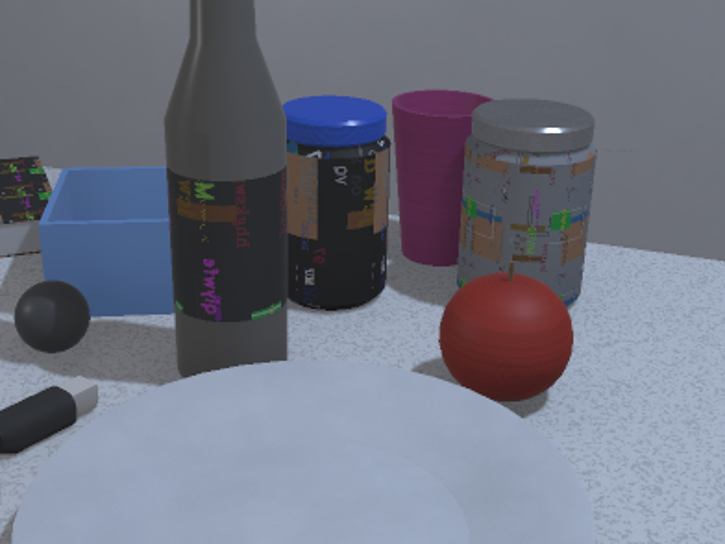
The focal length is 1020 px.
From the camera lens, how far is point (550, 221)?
59.4 cm

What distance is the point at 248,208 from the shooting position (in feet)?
1.633

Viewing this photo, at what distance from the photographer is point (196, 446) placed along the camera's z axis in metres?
0.474

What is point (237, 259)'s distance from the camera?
1.662ft

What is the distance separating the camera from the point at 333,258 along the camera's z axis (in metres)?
0.605

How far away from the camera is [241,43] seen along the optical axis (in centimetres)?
48.0

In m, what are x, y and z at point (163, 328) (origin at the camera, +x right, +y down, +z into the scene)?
(-0.116, 0.033, 0.599)

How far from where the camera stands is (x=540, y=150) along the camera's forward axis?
22.78 inches

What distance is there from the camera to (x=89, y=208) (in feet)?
2.248

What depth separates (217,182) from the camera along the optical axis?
0.489 meters
